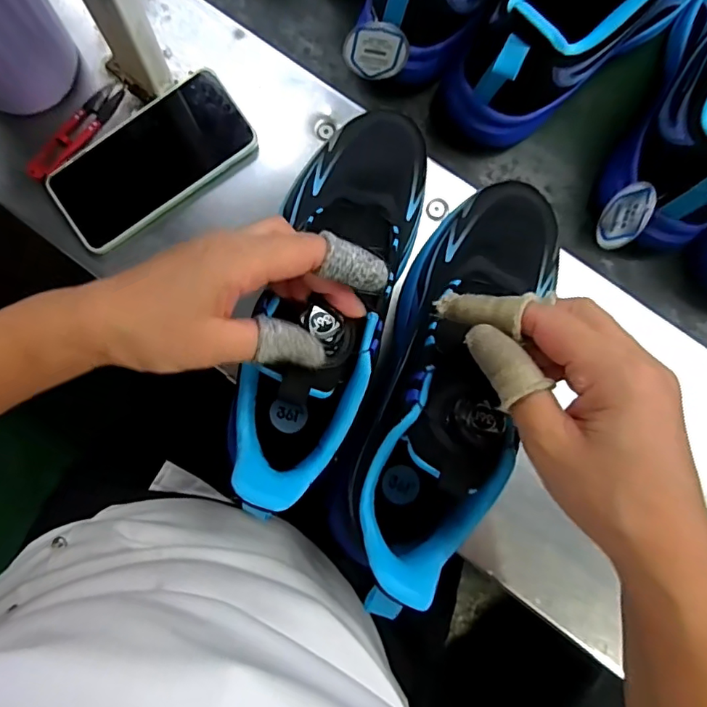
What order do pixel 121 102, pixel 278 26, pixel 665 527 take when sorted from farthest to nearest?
pixel 278 26 → pixel 121 102 → pixel 665 527

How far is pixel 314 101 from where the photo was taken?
41.2 cm

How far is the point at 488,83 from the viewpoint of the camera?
0.38 metres

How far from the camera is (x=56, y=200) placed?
372mm

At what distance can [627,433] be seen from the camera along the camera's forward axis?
21.4 cm

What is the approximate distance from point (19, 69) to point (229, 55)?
0.526 ft

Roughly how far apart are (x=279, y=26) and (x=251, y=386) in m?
0.33

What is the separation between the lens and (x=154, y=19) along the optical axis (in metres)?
0.40

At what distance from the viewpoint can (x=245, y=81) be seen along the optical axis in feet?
1.31

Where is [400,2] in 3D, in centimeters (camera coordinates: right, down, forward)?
(2.9, -24.7, 35.9)

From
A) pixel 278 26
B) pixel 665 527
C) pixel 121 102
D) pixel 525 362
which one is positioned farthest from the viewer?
pixel 278 26

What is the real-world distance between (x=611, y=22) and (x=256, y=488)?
0.37m

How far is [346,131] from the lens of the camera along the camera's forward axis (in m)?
0.36

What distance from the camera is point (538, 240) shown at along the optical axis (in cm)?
36.2

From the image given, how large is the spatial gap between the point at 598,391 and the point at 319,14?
0.40m

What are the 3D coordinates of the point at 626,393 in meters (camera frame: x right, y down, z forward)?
(0.103, 0.015, 0.218)

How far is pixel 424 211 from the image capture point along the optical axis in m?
0.41

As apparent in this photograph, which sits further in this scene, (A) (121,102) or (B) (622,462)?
(A) (121,102)

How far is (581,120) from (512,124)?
0.09 m

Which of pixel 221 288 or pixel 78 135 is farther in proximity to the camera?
pixel 78 135

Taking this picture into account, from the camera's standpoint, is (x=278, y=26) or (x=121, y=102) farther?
(x=278, y=26)

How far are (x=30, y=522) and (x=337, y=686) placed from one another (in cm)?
32.1

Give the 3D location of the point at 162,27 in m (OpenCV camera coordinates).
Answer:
(-0.162, -0.273, 0.397)
